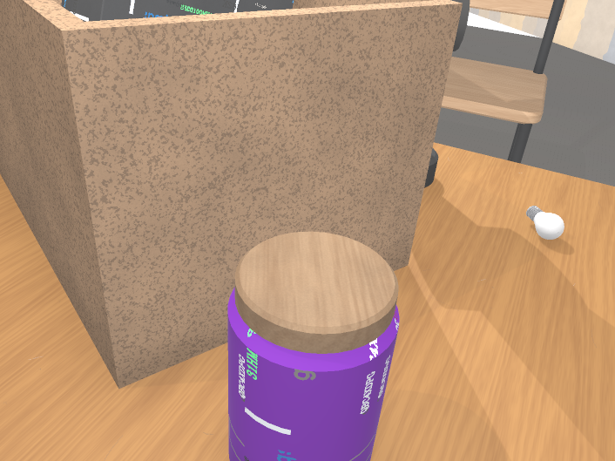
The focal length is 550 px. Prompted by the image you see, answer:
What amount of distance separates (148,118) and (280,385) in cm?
14.5

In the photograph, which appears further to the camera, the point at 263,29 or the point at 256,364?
the point at 263,29

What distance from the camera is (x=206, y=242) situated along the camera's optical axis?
33.6 cm

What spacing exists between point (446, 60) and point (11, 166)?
1.230ft

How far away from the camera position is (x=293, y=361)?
229 millimetres

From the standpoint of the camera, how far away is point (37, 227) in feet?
1.48

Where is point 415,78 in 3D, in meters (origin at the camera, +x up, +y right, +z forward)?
(0.105, 0.074, 0.378)

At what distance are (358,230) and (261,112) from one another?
5.59 inches

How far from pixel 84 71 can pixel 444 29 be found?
0.24 meters

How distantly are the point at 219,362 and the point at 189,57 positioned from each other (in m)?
0.20

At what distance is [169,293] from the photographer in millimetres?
338

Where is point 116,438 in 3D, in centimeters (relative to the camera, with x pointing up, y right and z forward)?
(-12.1, -11.1, 32.0)

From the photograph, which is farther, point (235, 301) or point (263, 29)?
point (263, 29)

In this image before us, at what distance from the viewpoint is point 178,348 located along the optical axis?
0.36 metres

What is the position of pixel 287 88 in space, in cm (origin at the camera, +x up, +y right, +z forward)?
(8.2, -1.1, 31.7)

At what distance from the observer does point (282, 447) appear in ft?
0.84

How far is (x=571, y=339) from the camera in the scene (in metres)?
0.42

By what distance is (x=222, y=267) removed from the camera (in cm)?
35.4

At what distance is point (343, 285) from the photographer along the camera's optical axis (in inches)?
9.64

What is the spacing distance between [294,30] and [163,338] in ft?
0.67
